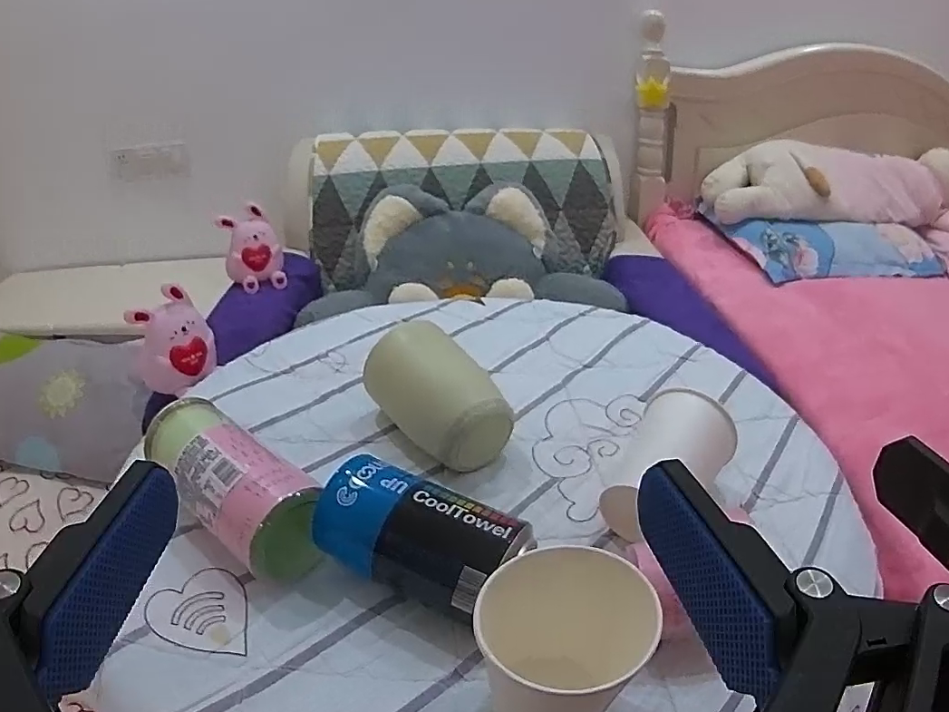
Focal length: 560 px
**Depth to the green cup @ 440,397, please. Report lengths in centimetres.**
37.1cm

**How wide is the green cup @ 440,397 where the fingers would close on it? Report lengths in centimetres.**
7.2cm

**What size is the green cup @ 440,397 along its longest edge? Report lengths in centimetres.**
12.0cm

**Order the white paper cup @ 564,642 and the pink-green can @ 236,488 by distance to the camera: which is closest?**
the white paper cup

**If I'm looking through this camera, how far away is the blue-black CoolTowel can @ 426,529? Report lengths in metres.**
0.262m

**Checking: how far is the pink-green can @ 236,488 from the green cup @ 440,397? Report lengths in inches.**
5.9in

